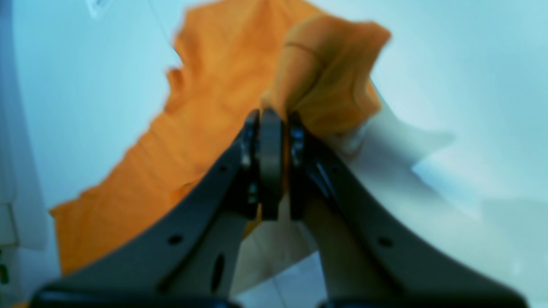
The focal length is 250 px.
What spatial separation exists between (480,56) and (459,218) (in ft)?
0.410

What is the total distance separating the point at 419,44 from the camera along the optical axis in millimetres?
206

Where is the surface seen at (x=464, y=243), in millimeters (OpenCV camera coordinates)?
(147, 70, 193)

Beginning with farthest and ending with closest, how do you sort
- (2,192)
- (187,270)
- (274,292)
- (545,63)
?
1. (2,192)
2. (274,292)
3. (545,63)
4. (187,270)

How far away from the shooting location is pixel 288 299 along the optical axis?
0.859 ft

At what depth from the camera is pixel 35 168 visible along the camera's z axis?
534mm

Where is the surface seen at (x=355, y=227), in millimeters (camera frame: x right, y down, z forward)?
(20, 18, 61)

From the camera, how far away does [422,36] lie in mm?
205

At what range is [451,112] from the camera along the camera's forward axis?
0.642 feet

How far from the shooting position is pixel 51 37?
523 mm

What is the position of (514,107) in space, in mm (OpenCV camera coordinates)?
(174, -34, 177)

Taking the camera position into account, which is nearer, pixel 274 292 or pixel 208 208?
pixel 208 208

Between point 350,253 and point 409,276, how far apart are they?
16 mm

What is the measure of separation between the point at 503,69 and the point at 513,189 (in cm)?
8.8

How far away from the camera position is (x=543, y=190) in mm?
171

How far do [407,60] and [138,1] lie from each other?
0.399m

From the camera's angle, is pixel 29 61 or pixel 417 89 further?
pixel 29 61

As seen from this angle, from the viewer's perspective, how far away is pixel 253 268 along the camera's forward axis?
0.284 meters

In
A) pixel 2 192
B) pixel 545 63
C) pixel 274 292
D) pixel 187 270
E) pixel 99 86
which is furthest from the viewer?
pixel 2 192

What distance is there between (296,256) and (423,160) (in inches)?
5.92

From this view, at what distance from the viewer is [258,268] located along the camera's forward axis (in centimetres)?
28.0

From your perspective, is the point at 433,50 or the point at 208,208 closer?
the point at 208,208

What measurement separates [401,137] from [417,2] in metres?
0.114
